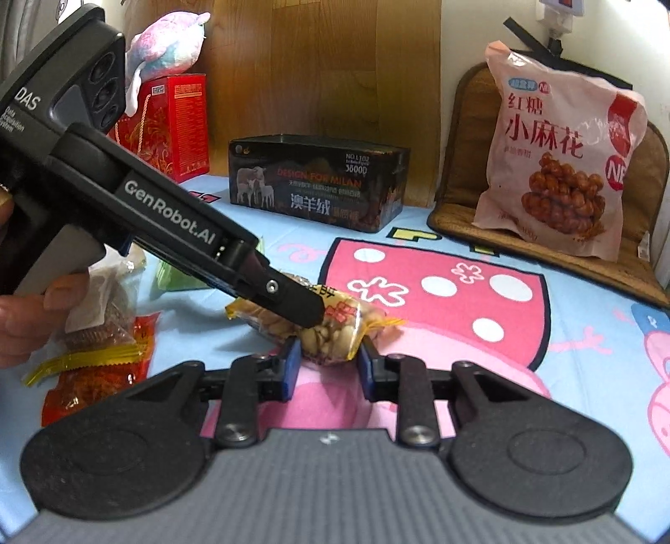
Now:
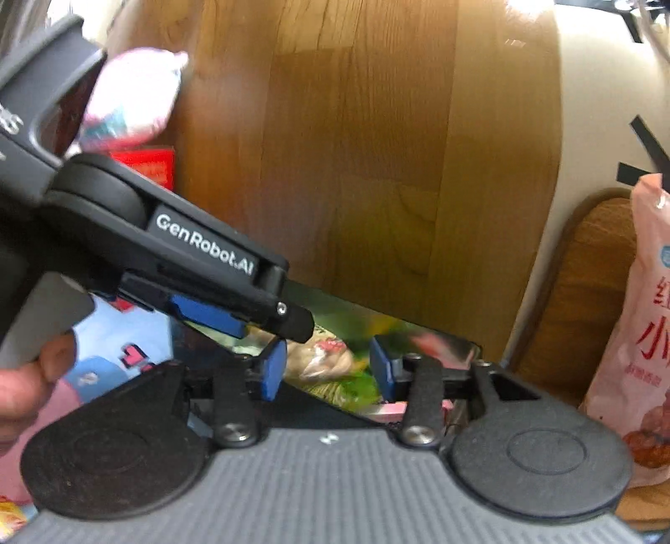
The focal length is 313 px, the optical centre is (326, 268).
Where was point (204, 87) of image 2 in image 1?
[223, 32]
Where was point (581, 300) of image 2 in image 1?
[480, 127]
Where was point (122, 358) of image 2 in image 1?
hidden
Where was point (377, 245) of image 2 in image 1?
[346, 108]
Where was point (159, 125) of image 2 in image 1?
[195, 59]
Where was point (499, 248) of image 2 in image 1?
[417, 99]
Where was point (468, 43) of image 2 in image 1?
out of view
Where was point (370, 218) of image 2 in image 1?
[339, 93]
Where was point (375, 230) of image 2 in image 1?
[343, 99]
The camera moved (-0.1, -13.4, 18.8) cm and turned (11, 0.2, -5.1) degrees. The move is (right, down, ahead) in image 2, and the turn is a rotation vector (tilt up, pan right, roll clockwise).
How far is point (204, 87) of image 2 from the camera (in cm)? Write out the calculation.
Match in image 1: (223, 32)
Lens distortion: too large to triangulate
Estimated depth ≈ 33.0 cm
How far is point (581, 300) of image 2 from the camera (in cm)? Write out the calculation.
Match in image 1: (480, 127)
Lens distortion: too large to triangulate
Estimated depth ≈ 21.3 cm
